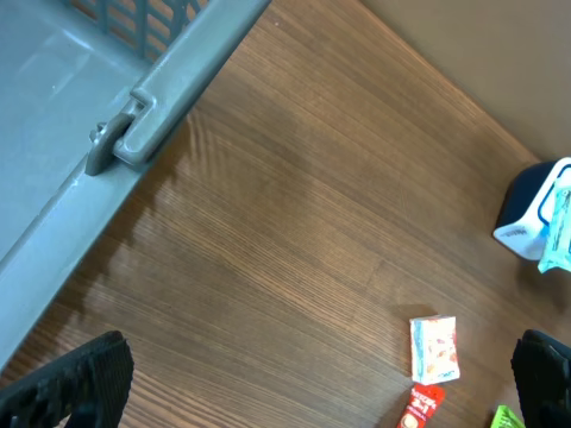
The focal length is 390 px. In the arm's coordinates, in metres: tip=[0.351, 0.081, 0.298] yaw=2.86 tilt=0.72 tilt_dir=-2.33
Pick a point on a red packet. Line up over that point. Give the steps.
Red packet: pixel (427, 394)
Spot straight below the gripper: (203, 298)
Offset right in the image ≈ 0.256 m
Offset up in the image ≈ -0.111 m
Image right, in the arm's axes = (cos(yaw), sin(yaw)) = (cos(2.86), sin(2.86)) = (-0.961, 0.278)
Image up, in the arm's axes = (-sin(yaw), cos(yaw)) = (-0.278, -0.961)
Move = offset right × image right + offset up × image up = 0.256 × (-0.961, 0.278) + (-0.111) × (-0.278, -0.961) = (-0.215, 0.178) m
Target = tip + move = (0.351, 0.081) + (-0.215, 0.178) = (0.136, 0.259) m
Length of the move = √((-0.215)² + 0.178²) = 0.279 m
Lined up before moving (within 0.02 m)? 0.279 ≥ 0.02, so no
